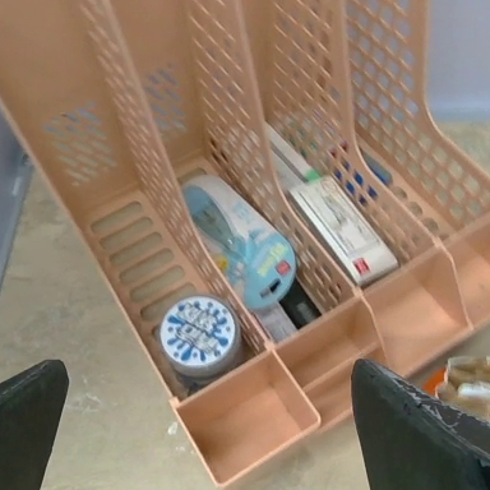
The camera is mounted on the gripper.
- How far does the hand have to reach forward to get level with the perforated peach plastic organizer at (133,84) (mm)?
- 232mm
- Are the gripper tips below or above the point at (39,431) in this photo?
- above
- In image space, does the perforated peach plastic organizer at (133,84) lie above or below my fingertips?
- above
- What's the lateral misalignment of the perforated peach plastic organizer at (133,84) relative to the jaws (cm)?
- 5.6cm to the left
